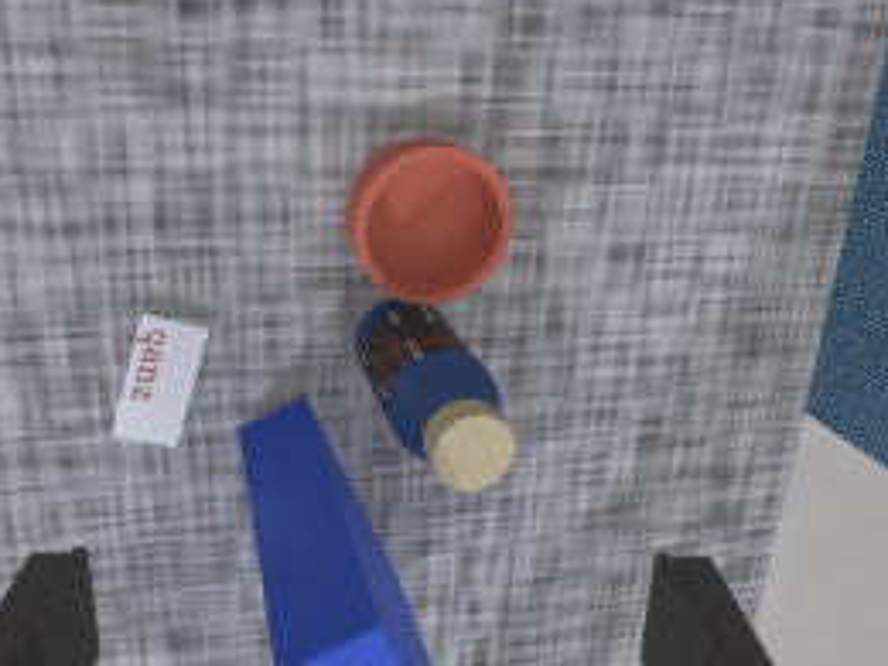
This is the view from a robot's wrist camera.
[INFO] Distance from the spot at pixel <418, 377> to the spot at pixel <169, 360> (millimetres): 112
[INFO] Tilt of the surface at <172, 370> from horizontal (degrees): 0
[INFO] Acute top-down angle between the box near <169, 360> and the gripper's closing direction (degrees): 72
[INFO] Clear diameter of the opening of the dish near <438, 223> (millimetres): 58
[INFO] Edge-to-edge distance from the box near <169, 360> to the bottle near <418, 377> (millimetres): 65
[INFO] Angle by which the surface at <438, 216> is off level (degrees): 0
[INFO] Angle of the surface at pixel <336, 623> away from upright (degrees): 1
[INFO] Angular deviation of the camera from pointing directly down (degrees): 28
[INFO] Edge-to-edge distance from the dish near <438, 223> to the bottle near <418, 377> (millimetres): 5
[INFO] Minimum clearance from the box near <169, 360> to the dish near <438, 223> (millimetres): 69
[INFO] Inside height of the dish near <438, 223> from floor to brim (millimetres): 23
